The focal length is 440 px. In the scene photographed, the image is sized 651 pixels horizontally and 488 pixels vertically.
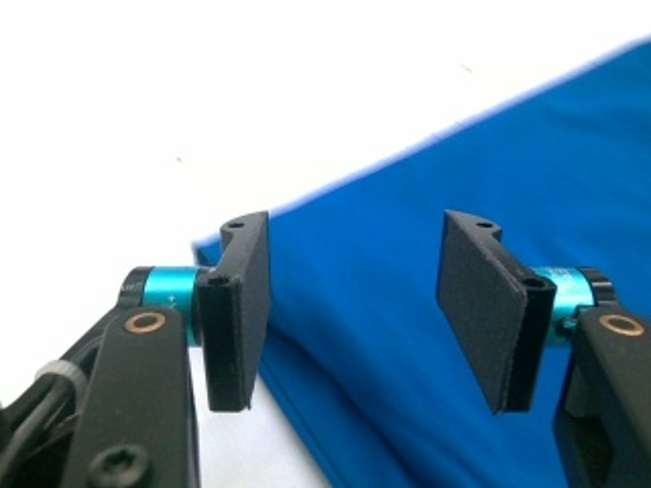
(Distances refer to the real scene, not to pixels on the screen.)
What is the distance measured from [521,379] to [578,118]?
0.750 ft

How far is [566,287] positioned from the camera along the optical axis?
0.269ft

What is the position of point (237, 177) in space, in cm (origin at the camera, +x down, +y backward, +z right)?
(-3.0, -19.7, -4.0)

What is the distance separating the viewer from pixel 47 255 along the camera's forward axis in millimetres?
163

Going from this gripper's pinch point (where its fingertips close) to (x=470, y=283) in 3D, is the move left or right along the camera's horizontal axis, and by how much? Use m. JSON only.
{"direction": "right", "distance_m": 0.024}

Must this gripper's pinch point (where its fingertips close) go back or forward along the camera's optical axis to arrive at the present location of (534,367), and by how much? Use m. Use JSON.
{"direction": "back", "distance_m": 0.032}

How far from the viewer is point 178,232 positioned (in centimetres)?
17.7

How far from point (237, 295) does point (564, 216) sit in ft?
0.619

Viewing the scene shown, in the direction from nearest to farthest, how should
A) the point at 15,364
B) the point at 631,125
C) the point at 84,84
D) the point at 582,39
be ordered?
the point at 15,364
the point at 84,84
the point at 631,125
the point at 582,39

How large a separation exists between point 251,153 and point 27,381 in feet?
0.411

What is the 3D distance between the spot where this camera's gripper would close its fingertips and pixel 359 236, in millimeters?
73

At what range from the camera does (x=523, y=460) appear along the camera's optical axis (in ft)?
0.486

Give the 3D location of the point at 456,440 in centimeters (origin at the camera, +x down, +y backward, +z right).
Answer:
(6.4, -14.5, 4.3)

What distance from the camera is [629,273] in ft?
0.659

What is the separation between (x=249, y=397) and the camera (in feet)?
0.287

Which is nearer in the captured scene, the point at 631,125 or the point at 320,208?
the point at 320,208

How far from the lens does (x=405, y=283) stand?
6.91 inches

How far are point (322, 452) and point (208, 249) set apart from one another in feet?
0.280

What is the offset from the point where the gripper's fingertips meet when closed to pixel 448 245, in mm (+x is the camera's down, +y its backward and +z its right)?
(-2, -6, 25)

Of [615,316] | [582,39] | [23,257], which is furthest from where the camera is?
[582,39]

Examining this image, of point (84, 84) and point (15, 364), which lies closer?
point (15, 364)

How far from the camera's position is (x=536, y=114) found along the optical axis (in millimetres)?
252

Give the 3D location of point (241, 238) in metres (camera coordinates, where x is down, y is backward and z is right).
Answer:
(-0.001, -0.096, -0.018)

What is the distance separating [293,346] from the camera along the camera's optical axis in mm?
158

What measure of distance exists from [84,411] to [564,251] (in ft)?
0.667

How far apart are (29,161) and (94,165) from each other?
0.026 m

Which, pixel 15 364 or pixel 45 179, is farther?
pixel 45 179
